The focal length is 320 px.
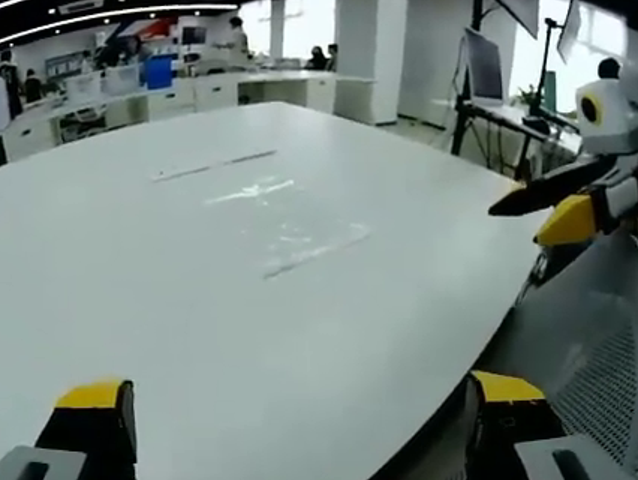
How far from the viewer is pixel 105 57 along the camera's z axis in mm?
3736

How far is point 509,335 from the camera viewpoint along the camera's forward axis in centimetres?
28.8

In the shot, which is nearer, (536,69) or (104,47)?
(536,69)

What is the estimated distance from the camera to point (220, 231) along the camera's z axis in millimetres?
413

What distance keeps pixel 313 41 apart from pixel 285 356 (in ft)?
18.682

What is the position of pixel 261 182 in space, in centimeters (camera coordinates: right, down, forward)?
(-10.3, -10.3, 55.7)

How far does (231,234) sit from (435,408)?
0.319 m

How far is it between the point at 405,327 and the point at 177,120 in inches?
40.46

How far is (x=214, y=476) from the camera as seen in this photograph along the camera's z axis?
163 millimetres

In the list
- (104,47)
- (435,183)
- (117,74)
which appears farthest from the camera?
(104,47)

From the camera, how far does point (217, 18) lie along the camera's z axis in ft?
16.074

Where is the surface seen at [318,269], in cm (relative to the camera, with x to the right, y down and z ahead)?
(-0.1, 3.4, 36.7)

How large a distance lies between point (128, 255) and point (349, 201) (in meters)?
0.347

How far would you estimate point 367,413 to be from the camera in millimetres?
219

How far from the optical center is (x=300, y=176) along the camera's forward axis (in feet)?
1.954

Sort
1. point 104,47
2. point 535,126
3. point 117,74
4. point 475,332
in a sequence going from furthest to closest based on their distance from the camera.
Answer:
point 104,47, point 117,74, point 535,126, point 475,332

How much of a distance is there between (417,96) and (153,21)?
15.888ft

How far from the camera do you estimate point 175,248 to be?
37.5cm

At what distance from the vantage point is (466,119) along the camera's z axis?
914mm

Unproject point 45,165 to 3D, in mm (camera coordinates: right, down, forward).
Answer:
(-766, -211, 631)

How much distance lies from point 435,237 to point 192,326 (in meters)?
0.346

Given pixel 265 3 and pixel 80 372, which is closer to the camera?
pixel 80 372
